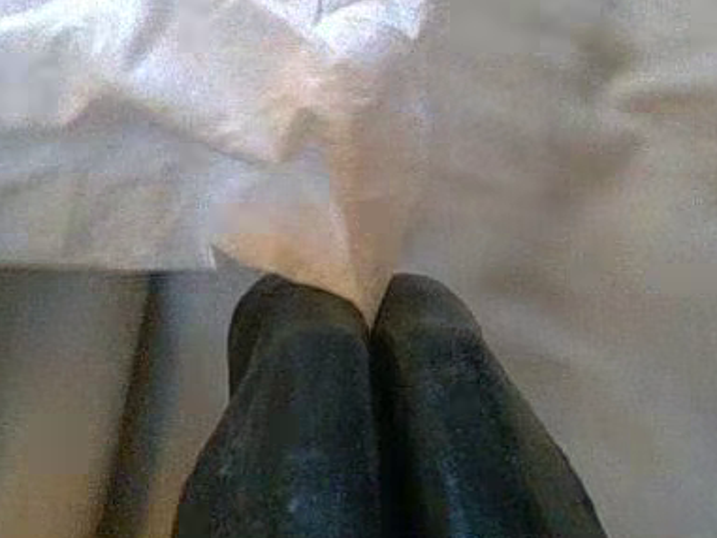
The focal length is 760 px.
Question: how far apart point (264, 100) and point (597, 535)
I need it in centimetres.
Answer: About 5.5 cm apart.

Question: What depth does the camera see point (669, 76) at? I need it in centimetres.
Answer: I'd estimate 16.6 cm.

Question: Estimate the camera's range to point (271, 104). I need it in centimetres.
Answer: That's 8.4 cm.

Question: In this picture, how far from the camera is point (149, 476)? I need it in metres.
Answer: Close to 0.108 m.

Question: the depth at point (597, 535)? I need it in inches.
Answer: It's roughly 2.5 in from the lens.

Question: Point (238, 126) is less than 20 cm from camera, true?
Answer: yes

